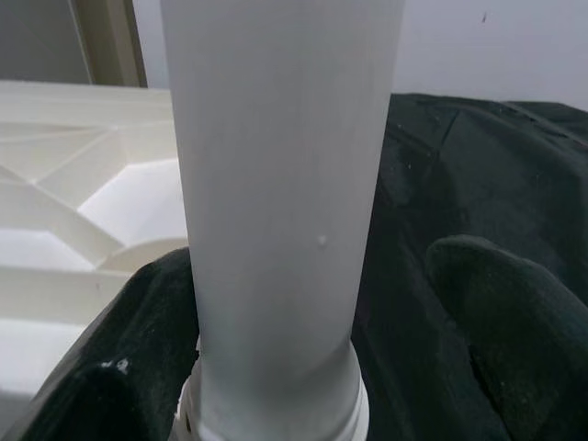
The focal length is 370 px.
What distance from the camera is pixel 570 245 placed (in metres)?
0.183

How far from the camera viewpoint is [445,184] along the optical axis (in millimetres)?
243

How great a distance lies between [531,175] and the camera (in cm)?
25.4

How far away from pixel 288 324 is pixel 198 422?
0.128ft

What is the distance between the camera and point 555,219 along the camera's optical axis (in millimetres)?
205

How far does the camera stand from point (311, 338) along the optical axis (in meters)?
0.071

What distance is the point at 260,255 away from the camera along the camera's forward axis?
6.2 centimetres

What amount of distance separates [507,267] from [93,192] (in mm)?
224

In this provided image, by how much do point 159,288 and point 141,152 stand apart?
217 mm

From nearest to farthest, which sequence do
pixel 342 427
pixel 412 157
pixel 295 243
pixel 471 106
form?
pixel 295 243 < pixel 342 427 < pixel 412 157 < pixel 471 106

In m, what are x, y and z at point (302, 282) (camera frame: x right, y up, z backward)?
(0.002, -0.011, -0.064)

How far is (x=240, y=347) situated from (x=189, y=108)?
1.76 inches

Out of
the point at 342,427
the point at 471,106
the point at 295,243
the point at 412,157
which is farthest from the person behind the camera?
the point at 471,106

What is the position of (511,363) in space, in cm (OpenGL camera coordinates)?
(4.0, -2.7, -6.8)

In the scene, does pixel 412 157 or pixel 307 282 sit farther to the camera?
pixel 412 157

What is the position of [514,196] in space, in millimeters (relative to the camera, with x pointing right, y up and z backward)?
(137, 12, -228)

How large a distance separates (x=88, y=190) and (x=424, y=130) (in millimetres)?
279

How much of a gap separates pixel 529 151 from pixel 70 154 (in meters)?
0.339

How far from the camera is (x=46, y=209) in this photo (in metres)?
0.198

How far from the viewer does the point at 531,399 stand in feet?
0.210

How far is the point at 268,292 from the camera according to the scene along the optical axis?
6.4cm

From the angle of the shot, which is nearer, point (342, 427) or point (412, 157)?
point (342, 427)

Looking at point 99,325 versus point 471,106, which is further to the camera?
point 471,106
